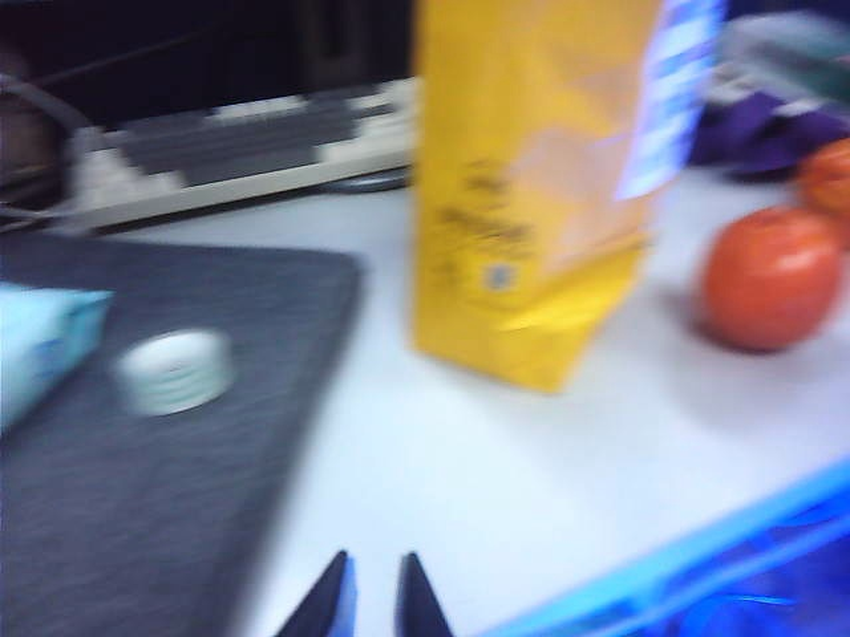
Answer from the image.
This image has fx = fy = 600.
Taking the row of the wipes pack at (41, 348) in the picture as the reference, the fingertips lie below it.
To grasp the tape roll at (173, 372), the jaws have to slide left.
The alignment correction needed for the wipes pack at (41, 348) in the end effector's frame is 18.0 cm left and 7.2 cm down.
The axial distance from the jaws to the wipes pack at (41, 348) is 18.0 cm.
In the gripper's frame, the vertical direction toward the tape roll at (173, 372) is down.
